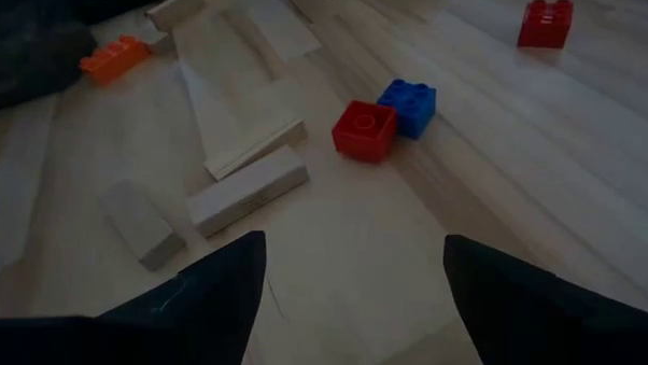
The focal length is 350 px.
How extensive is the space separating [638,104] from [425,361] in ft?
0.681

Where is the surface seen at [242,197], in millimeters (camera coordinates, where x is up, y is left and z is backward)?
(-9, 49, -211)

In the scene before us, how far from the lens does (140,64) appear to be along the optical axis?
0.394 meters

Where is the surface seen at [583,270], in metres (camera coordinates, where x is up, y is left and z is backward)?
(-0.041, -0.120, -0.160)

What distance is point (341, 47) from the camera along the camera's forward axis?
0.329 m

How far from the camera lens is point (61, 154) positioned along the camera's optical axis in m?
0.309

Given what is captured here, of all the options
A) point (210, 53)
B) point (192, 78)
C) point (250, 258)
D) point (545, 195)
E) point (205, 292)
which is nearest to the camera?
point (205, 292)

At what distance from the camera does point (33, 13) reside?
1.359 ft

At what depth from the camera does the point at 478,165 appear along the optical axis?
21.0 centimetres

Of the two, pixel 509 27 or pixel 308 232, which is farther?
pixel 509 27

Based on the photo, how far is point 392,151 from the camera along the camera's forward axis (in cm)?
23.2

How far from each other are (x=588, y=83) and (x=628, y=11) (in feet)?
0.340

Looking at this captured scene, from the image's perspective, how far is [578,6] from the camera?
0.297 metres

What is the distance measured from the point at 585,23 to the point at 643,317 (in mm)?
310

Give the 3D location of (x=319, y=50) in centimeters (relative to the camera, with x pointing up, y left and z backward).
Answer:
(12.6, 0.5, -33.4)

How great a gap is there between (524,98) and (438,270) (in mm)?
145

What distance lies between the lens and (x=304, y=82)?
304 millimetres

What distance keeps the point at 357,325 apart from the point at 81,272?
177 mm

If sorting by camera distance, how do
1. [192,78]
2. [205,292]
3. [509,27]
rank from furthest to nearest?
[192,78]
[509,27]
[205,292]

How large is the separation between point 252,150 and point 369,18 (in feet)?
0.681

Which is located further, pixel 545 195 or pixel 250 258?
pixel 545 195

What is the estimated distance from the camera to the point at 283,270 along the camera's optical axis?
7.52 inches

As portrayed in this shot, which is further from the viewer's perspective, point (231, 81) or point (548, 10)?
point (231, 81)
